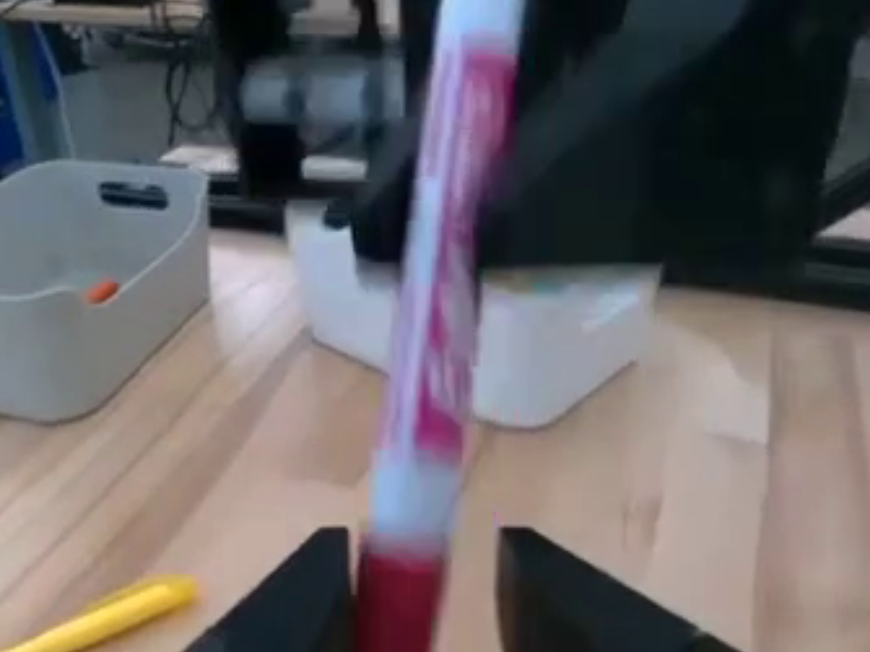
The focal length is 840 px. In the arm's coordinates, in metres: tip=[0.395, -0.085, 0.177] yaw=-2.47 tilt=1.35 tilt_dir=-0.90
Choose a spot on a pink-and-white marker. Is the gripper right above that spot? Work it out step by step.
Pink-and-white marker: at (432, 396)
Where the gripper would land: (432, 573)
Gap right in the image: about -0.002 m
Gap up in the image: about 0.003 m
Image right, in the arm's axes = (cos(yaw), sin(yaw)) = (cos(-2.47), sin(-2.47)) = (-0.783, -0.622)
Image up, in the arm's axes = (-sin(yaw), cos(yaw)) = (0.622, -0.783)
Move = gap right * image right + gap up * image up = -0.002 * (-0.783, -0.622) + 0.003 * (0.622, -0.783) = (0.003, -0.001) m
New position = tip + move = (0.395, -0.085) + (0.003, -0.001) = (0.398, -0.086) m
Length of the move = sqrt(0.003^2 + (-0.001)^2) = 0.003 m
Lined up (within 0.02 m)? 0.003 < 0.02, so yes
